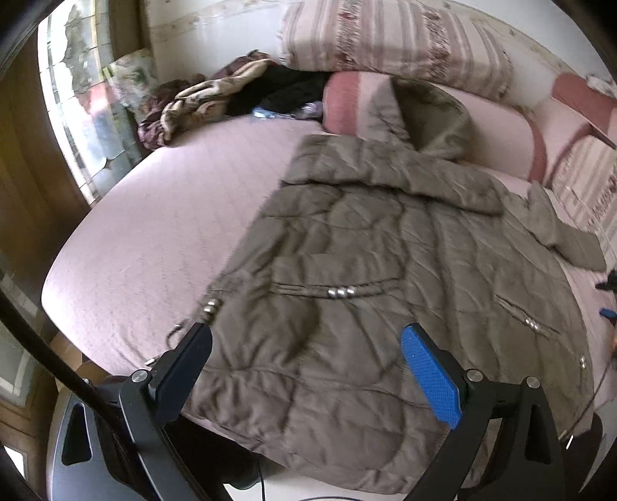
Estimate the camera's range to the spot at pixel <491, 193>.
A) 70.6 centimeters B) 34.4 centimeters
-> B
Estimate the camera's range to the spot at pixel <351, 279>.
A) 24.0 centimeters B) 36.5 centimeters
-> A
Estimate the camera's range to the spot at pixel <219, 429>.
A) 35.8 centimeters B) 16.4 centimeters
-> B
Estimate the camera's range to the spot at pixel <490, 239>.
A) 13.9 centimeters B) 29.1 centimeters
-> B
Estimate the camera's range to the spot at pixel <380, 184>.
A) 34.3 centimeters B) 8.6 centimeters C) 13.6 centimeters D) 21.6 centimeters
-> A
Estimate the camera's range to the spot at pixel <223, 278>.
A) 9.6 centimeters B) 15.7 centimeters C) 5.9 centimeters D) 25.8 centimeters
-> D
